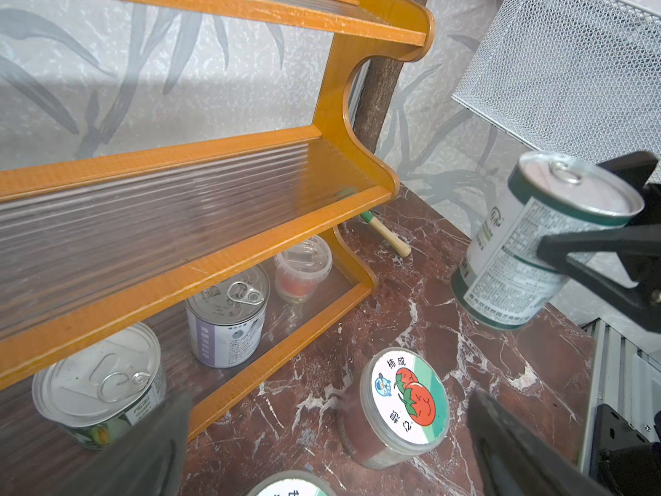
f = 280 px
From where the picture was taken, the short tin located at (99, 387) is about 7.9 inches away.
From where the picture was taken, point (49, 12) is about 12.8 inches away.
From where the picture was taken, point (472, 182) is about 26.1 inches away.
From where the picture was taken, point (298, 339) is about 13.0 inches away.
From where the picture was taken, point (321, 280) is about 13.1 inches away.
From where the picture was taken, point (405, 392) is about 10.2 inches away.
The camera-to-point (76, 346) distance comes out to 5.7 inches.
